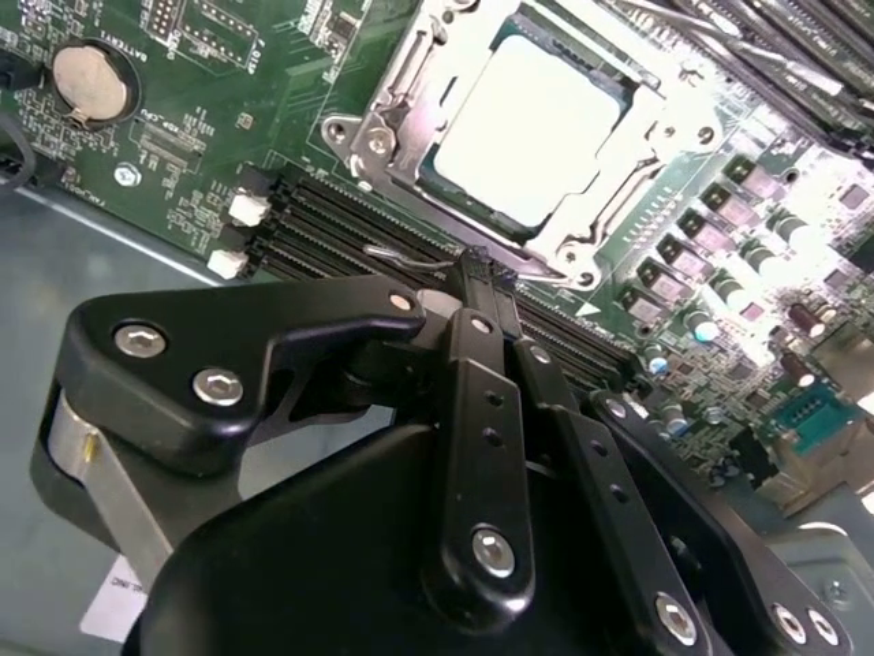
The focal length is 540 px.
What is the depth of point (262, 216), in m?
0.161
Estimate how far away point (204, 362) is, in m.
0.074
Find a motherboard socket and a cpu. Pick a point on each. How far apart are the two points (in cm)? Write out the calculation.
Motherboard socket: at (411, 103), depth ≈ 15.1 cm
Cpu: at (531, 130), depth ≈ 15.2 cm
Offset in the image plane ≈ 3.5 cm
Depth offset = 15.2 - 15.1 = 0.1 cm
Distance = √(offset in the image plane² + depth offset²) = √(3.5² + 0.1²) = 3.5 cm
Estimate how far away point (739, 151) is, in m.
0.161
